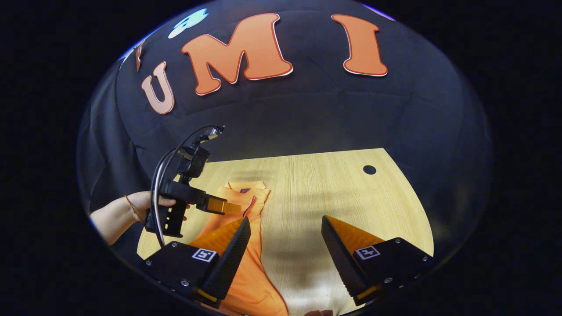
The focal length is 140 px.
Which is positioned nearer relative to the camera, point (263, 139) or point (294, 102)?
point (294, 102)

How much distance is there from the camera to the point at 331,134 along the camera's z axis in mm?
540

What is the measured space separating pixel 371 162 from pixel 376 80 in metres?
0.370

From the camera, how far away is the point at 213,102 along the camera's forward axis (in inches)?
17.65

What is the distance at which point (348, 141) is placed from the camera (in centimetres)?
55.6

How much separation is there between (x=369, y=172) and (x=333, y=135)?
21.9cm

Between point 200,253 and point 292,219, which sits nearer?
point 200,253

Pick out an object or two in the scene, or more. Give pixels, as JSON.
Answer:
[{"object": "shirt", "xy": [250, 272]}]

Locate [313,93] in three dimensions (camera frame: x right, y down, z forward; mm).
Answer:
(106, -260, 411)

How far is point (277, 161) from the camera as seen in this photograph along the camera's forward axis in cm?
63.4

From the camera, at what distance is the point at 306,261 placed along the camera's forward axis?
9.87 inches

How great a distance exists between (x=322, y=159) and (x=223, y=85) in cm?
51.6

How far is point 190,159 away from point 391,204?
0.556 metres

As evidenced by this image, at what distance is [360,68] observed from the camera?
0.309 meters

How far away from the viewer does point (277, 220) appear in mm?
378

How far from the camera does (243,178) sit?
574mm

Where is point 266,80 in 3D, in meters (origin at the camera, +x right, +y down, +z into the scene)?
(-0.049, -0.298, 0.386)

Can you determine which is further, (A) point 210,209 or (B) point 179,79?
(B) point 179,79
